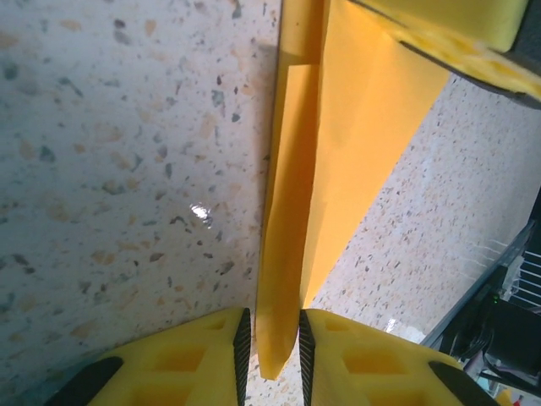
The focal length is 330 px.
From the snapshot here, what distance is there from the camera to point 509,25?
0.056 metres

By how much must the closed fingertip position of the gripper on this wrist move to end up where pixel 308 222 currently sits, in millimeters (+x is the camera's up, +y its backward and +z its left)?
(28, -6, -10)

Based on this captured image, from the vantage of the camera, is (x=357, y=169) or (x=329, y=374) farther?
(x=357, y=169)

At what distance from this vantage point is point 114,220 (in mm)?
61

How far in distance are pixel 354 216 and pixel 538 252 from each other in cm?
65.1

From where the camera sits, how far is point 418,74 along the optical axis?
121 millimetres

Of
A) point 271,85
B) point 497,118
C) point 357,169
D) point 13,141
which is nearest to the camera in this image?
point 13,141

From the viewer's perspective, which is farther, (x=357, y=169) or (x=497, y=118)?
(x=497, y=118)

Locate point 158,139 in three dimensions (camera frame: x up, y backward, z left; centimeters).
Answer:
(1.2, -6.3, 2.1)

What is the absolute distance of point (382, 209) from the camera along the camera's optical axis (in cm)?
13.9

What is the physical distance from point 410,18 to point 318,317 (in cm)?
7.0

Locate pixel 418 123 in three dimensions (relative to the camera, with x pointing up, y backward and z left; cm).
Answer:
(3.3, -13.6, -6.2)

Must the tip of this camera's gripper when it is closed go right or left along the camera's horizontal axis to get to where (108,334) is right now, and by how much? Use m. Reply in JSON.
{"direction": "left", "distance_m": 0.035}

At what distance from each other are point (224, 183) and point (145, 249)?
2.3 centimetres

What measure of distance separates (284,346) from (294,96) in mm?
77

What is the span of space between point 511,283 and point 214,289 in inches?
26.96

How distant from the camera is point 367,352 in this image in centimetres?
6.9

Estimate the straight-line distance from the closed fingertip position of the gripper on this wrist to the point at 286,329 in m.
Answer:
0.013

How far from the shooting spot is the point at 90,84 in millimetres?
52

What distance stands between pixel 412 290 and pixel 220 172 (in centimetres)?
17.2

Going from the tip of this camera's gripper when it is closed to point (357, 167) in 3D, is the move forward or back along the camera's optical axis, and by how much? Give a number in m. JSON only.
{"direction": "forward", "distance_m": 0.021}

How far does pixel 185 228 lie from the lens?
7.3 centimetres

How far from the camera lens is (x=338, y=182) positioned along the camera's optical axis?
0.108m

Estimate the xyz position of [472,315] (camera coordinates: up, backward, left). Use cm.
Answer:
(-11.9, -34.4, -21.4)

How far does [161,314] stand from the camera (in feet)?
0.247

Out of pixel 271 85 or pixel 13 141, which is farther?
pixel 271 85

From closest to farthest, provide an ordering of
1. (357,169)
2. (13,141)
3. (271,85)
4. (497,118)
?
1. (13,141)
2. (271,85)
3. (357,169)
4. (497,118)
